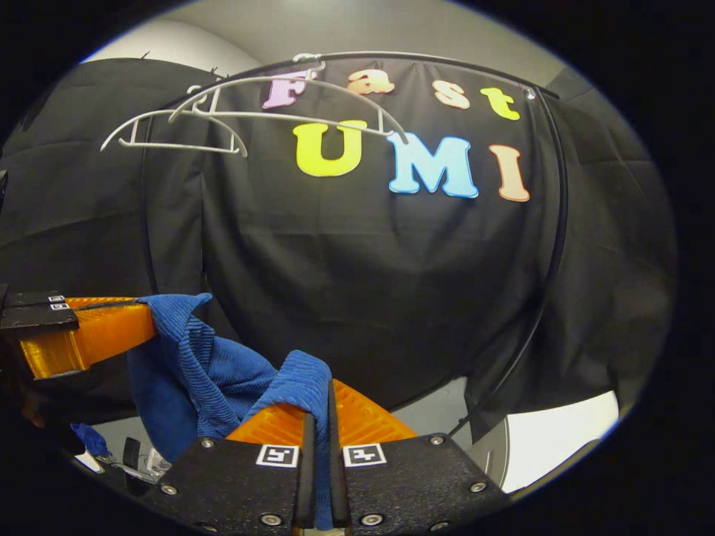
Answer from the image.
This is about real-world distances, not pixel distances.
The segment joining pixel <290, 258> and pixel <448, 180> has a length of 74.1cm.
From pixel <334, 342> to pixel <245, 106> it is 141.1cm.
Pixel <253, 104> and pixel <240, 299> sit about 114.9cm from each other.
The estimated depth of pixel <290, 258> from the camera is 94.5cm.
The distance between the lens and pixel <448, 180> is 84.3cm.
The distance from the camera to pixel <240, 299> comes out to 101.3cm.
From the camera's viewpoint, the closer of pixel <474, 214> and pixel <334, 342> is pixel <474, 214>.
